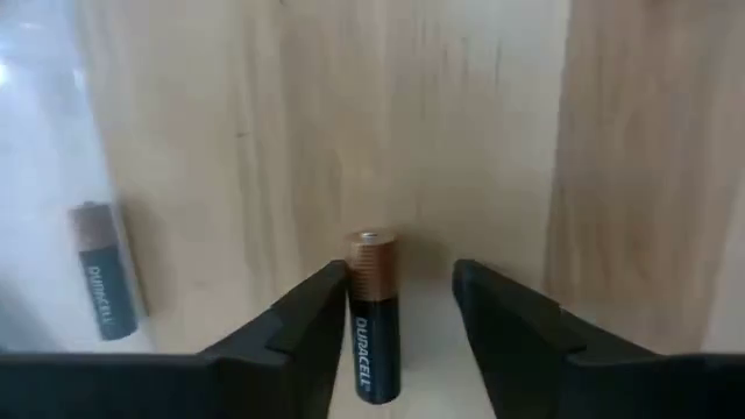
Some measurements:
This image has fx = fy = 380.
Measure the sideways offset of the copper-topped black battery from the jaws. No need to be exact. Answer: left: 1 cm
